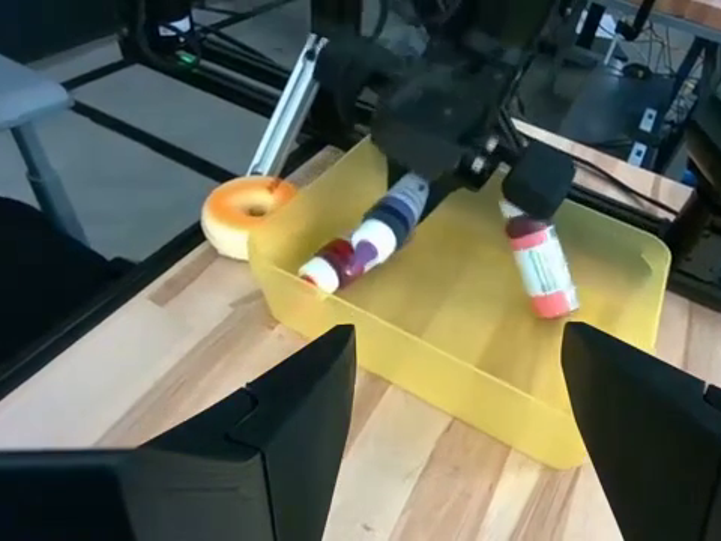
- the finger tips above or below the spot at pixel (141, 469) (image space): above
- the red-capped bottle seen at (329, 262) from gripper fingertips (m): 0.245
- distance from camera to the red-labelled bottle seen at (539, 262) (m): 0.350
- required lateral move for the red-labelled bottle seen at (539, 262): right
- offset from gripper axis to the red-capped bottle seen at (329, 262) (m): left: 0.078; down: 0.061
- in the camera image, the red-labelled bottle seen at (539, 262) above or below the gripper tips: above
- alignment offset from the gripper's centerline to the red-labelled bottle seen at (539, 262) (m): right: 0.071; down: 0.064
